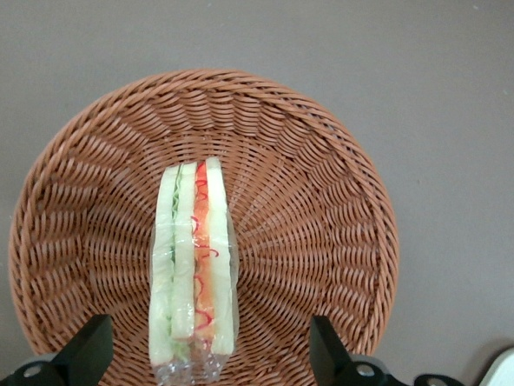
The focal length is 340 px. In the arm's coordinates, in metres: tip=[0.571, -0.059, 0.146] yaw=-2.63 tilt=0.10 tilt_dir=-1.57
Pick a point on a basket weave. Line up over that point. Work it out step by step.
Basket weave: pixel (310, 204)
Spot straight below the gripper: (214, 299)
Offset right in the image: about 0.082 m
Offset up in the image: about 0.049 m
Image right, in the arm's axes = (cos(yaw), sin(yaw)) = (cos(-2.63), sin(-2.63)) = (-0.872, -0.490)
Image up, in the arm's axes = (-sin(yaw), cos(yaw)) = (0.490, -0.872)
Move = offset right * image right + offset up * image up = 0.082 * (-0.872, -0.490) + 0.049 * (0.490, -0.872) = (-0.047, -0.083) m
Target = tip + move = (0.571, -0.059) + (-0.047, -0.083) = (0.524, -0.142) m
Length of the move = sqrt((-0.047)^2 + (-0.083)^2) = 0.095 m
Lined up to begin with (within 0.02 m)? 0.095 >= 0.02, so no
